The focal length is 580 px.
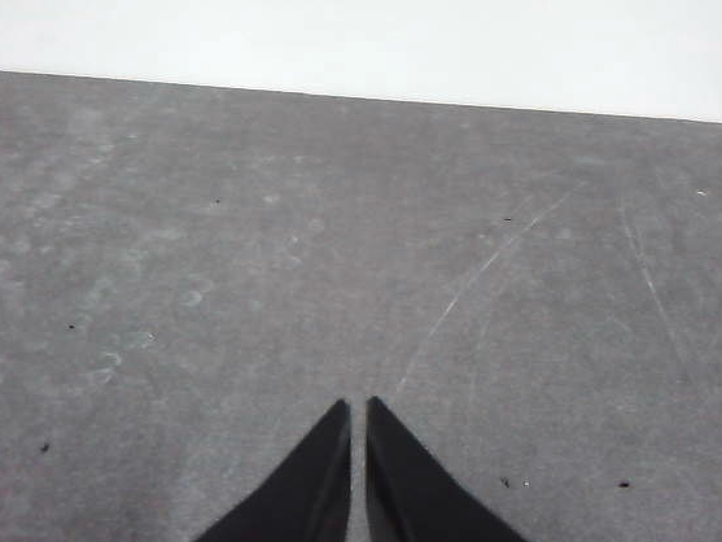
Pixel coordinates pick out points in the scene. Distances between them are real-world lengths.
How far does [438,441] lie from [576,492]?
6.1 centimetres

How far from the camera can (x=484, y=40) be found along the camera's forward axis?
0.649 meters

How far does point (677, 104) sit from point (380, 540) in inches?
28.77

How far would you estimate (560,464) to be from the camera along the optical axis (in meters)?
0.263

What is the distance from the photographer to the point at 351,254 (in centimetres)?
39.7

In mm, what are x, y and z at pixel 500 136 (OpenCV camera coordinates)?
(147, -141, 617)

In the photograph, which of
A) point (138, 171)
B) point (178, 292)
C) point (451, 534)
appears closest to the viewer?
point (451, 534)

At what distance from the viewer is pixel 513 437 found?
273mm

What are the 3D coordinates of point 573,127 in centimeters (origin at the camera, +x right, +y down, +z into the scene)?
(23.8, -16.0, 66.1)

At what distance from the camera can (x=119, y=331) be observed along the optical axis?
0.312 meters

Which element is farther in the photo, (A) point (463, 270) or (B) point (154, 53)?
(B) point (154, 53)

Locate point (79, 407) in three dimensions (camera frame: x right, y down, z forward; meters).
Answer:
(-0.128, 0.062, 0.265)

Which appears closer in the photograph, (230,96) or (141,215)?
(141,215)

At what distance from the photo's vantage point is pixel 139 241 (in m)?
0.388

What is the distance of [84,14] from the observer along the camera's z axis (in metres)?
0.629

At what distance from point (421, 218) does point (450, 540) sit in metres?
0.386

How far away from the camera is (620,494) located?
25.2cm

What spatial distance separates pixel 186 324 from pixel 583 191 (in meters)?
0.365

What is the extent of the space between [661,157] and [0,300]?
59.3 cm

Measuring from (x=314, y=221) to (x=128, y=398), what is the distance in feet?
0.662

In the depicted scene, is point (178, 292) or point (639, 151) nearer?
point (178, 292)

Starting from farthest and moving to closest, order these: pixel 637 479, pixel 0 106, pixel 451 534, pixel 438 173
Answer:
pixel 0 106 → pixel 438 173 → pixel 637 479 → pixel 451 534

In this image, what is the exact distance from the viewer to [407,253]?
40.5 centimetres
